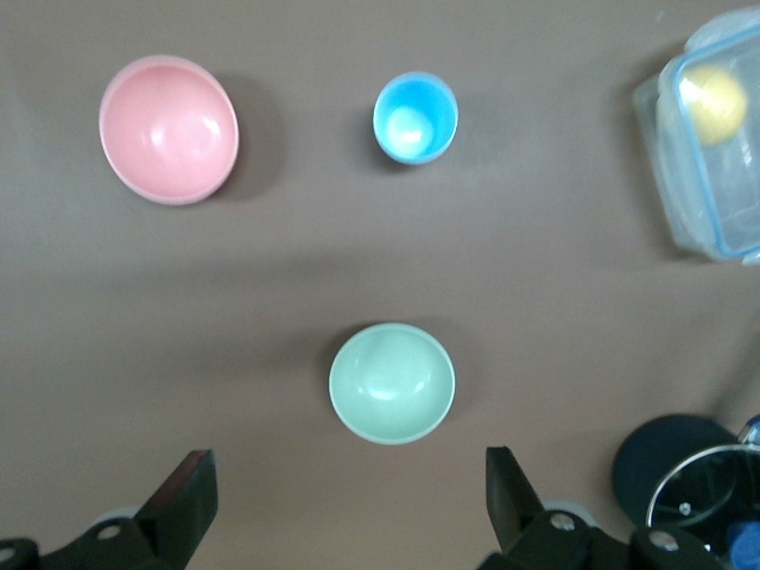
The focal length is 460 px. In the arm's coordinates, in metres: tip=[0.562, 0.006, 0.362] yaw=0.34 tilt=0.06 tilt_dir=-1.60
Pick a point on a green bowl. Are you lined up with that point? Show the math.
Green bowl: at (392, 374)
Where the gripper would land: (377, 283)
Gap right in the image ≈ 0.017 m
Gap up in the image ≈ -0.109 m
Image right, in the arm's axes = (cos(yaw), sin(yaw)) = (cos(0.34), sin(0.34)) = (0.943, 0.333)
Image up, in the arm's axes = (-sin(yaw), cos(yaw)) = (-0.333, 0.943)
Move = gap right × image right + gap up × image up = 0.017 × (0.943, 0.333) + (-0.109) × (-0.333, 0.943) = (0.052, -0.097) m
New position = tip + move = (0.562, 0.006) + (0.052, -0.097) = (0.614, -0.091) m
Length of the move = √(0.052² + (-0.097)²) = 0.110 m
Lined up (within 0.02 m)? 0.110 ≥ 0.02, so no
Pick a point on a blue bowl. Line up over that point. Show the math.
Blue bowl: at (416, 118)
Where the gripper would land: (377, 283)
Gap right in the image ≈ 0.044 m
Gap up in the image ≈ 0.179 m
Image right, in the arm's axes = (cos(yaw), sin(yaw)) = (cos(0.34), sin(0.34)) = (0.943, 0.333)
Image up, in the arm's axes = (-sin(yaw), cos(yaw)) = (-0.333, 0.943)
Move = gap right × image right + gap up × image up = 0.044 × (0.943, 0.333) + 0.179 × (-0.333, 0.943) = (-0.018, 0.183) m
New position = tip + move = (0.562, 0.006) + (-0.018, 0.183) = (0.544, 0.189) m
Length of the move = √((-0.018)² + 0.183²) = 0.184 m
Lined up before moving (within 0.02 m)? 0.184 ≥ 0.02, so no
